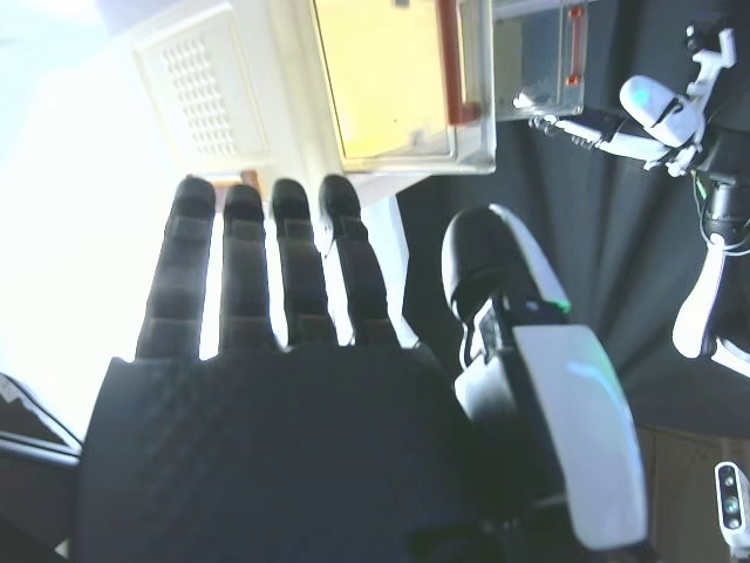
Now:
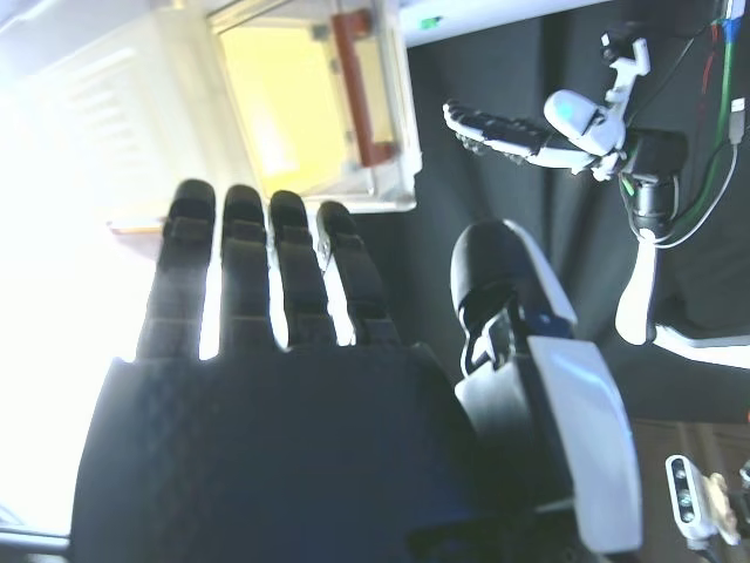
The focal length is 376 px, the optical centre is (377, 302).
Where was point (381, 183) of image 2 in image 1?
[462, 145]
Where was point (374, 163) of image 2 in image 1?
[460, 123]
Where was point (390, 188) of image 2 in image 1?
[472, 150]
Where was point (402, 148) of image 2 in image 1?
[489, 110]
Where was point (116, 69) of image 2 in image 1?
[212, 23]
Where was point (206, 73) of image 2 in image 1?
[299, 28]
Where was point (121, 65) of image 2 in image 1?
[217, 18]
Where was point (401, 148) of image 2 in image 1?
[488, 110]
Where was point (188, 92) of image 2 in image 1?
[281, 46]
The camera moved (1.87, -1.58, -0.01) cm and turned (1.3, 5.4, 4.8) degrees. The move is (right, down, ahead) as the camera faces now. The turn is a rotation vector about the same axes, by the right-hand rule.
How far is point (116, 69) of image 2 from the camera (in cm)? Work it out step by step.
Match in image 1: (212, 23)
Lens distortion: too large to triangulate
Depth ≈ 19.1 cm
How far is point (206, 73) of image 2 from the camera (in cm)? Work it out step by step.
Match in image 1: (299, 28)
Lens distortion: too large to triangulate
Depth ≈ 18.9 cm
